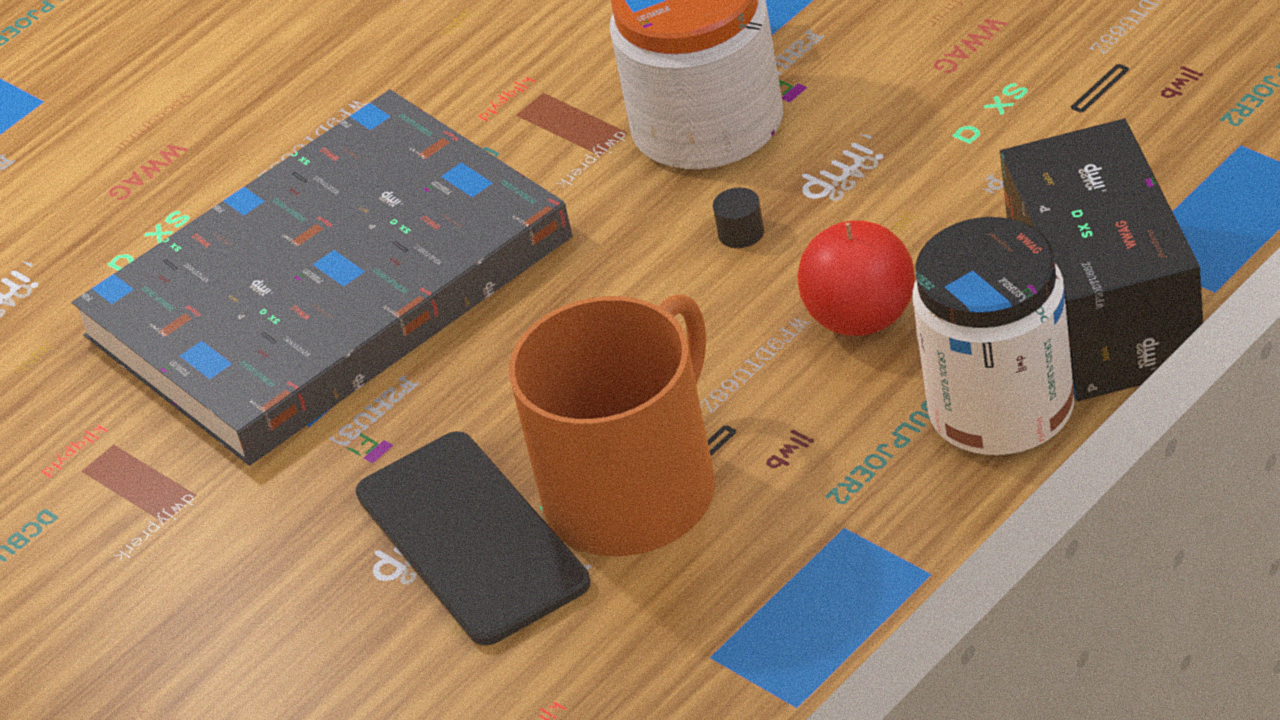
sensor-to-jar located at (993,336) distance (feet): 5.6
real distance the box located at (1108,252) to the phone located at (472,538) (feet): 1.2
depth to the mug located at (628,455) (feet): 5.6
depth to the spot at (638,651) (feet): 5.6
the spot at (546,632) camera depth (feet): 5.7
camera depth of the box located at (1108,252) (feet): 5.7
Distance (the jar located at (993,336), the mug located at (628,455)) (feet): 0.6
